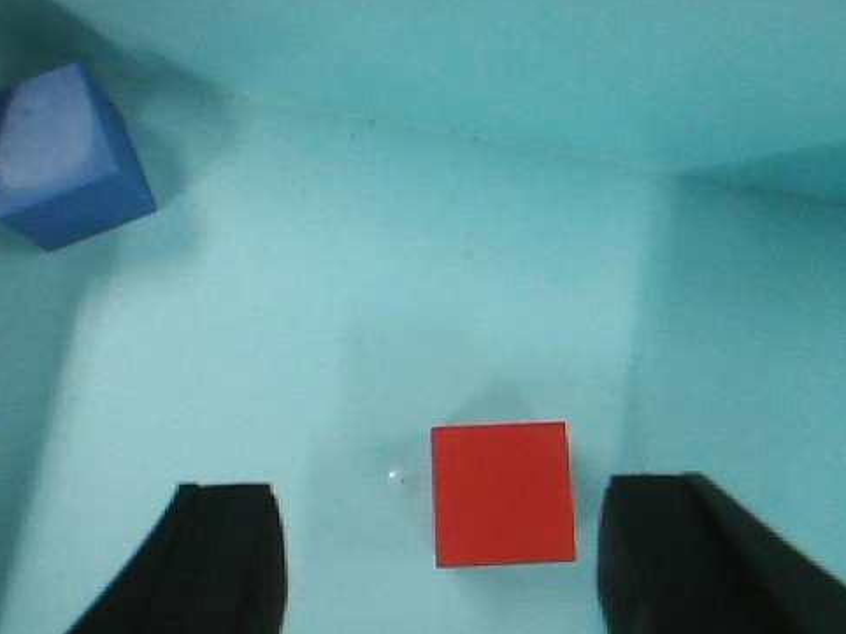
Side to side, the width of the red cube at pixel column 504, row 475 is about 0.034 m.
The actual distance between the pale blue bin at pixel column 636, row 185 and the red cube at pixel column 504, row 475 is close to 0.107 m.
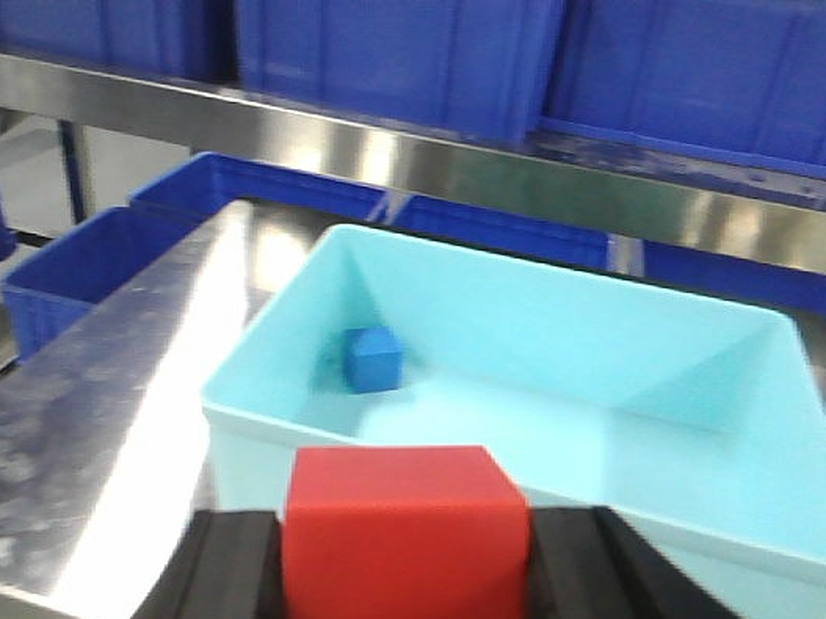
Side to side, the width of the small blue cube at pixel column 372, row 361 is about 0.041 m.
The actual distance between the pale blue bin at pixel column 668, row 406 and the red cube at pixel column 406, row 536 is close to 0.494 m.
